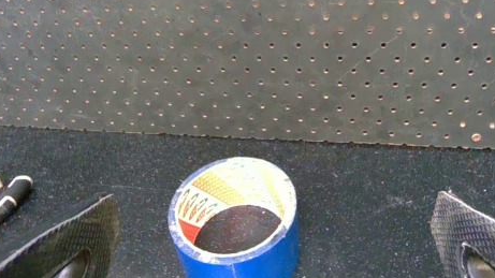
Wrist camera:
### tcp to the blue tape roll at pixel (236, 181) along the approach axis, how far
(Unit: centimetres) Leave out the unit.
13.3

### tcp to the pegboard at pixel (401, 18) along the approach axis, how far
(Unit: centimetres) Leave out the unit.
23.2

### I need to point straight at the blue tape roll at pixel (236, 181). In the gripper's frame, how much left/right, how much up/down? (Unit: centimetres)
left by 3.3, down by 11.9

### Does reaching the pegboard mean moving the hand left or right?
right

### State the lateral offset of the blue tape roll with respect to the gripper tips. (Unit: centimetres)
left by 3.3

